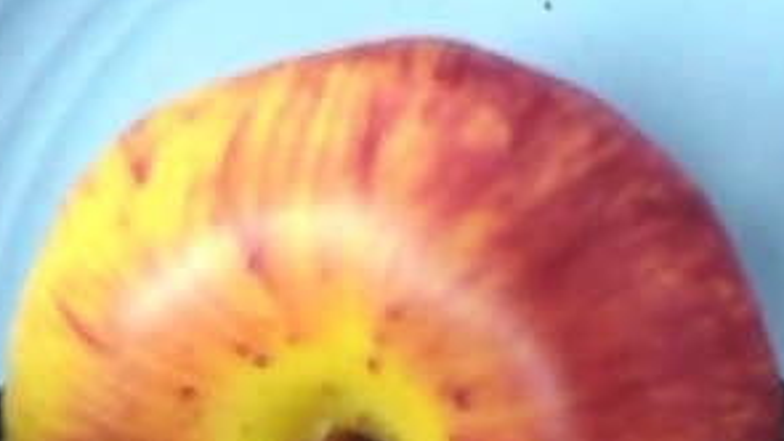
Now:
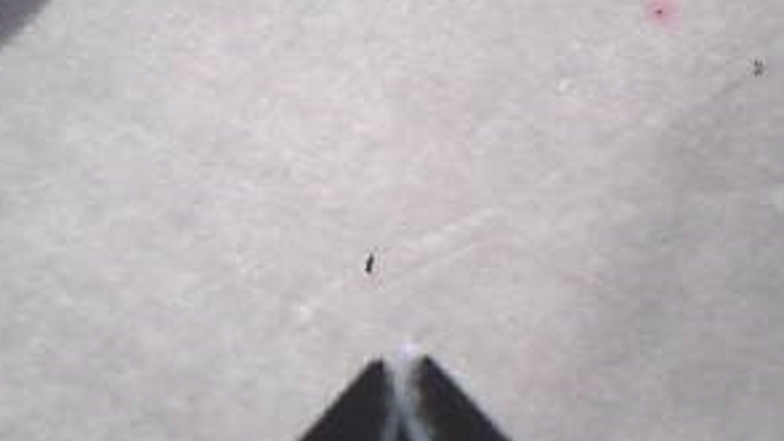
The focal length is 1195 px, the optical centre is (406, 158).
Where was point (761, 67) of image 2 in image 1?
out of view
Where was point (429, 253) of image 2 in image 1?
out of view
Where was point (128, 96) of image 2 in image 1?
out of view
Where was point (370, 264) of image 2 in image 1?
out of view
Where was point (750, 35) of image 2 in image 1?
out of view
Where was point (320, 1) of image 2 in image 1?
out of view
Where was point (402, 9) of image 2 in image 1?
out of view
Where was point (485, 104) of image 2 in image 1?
out of view
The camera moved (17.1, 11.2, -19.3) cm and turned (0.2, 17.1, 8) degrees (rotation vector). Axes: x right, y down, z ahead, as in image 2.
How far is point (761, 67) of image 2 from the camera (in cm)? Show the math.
Same point in image 1: out of view, so can't triangulate
Depth by eye ~ 40.6 cm
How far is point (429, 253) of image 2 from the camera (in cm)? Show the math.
Same point in image 1: out of view, so can't triangulate
Depth by eye ~ 36.7 cm
